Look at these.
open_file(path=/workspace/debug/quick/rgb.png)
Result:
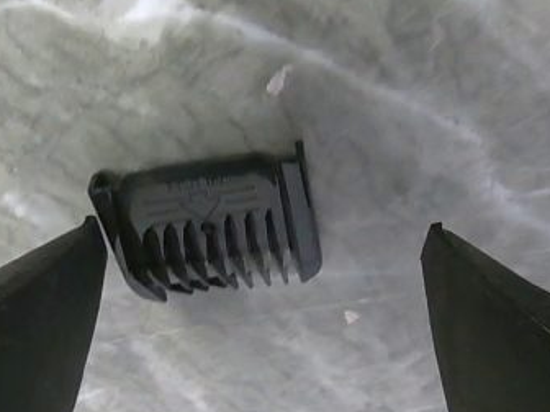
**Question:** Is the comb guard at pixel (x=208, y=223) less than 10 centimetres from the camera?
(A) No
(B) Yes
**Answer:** A

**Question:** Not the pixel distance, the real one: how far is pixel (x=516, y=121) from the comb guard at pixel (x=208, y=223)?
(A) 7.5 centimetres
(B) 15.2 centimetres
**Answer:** A

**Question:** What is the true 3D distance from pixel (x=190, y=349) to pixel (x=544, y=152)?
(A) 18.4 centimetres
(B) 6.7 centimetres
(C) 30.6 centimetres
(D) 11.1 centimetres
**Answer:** D

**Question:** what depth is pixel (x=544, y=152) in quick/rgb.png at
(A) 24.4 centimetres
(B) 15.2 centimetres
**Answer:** B

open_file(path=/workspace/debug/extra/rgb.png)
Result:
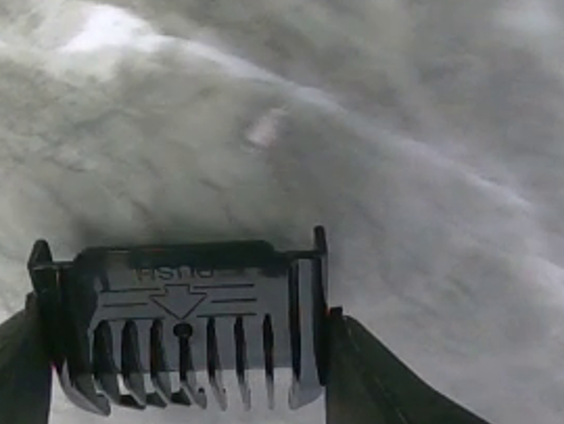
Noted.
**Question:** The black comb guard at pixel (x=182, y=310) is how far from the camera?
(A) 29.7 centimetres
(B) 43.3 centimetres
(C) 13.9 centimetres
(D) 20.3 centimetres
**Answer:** C

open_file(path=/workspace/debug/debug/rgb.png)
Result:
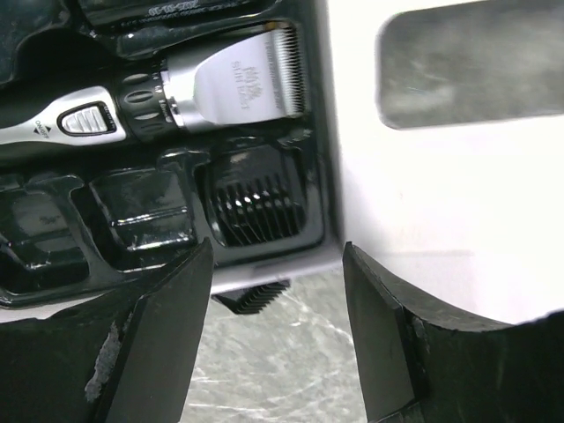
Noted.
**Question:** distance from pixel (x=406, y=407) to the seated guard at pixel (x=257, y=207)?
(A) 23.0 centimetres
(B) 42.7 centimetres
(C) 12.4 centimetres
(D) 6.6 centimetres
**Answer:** C

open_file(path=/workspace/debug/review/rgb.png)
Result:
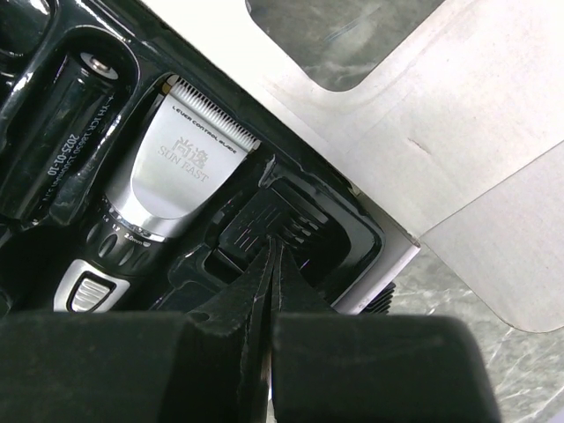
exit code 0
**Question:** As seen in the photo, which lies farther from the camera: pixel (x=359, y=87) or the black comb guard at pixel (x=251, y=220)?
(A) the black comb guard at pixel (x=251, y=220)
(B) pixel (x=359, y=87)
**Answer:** A

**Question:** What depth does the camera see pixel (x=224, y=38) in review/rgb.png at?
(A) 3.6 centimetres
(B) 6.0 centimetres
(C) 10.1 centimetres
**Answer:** C

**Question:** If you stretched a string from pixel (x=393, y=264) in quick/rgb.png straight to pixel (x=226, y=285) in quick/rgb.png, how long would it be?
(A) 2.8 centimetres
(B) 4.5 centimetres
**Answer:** B

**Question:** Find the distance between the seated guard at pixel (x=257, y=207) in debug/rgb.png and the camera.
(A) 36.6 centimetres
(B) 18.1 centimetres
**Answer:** B

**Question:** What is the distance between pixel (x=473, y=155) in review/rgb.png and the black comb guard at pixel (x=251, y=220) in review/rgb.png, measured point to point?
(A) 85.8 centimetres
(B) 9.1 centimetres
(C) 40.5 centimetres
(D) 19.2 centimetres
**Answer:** B

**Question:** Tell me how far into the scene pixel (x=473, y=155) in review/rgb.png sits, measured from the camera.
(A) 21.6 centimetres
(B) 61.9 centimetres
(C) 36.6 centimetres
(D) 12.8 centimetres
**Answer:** D

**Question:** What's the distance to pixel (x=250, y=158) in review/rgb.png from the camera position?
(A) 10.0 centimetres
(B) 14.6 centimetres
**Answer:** B

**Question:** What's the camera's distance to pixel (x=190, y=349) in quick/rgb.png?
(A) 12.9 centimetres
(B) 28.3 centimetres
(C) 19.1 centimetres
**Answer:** C

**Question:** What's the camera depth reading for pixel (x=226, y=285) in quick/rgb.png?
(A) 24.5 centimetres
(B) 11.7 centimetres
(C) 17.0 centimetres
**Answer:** C

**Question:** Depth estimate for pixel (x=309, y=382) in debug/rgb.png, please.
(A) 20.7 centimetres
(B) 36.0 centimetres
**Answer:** B

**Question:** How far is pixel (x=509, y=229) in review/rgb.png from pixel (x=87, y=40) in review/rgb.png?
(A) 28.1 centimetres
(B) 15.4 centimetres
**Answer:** B

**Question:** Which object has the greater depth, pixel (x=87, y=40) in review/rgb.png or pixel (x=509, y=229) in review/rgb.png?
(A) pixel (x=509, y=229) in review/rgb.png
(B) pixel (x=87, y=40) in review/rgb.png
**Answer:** A

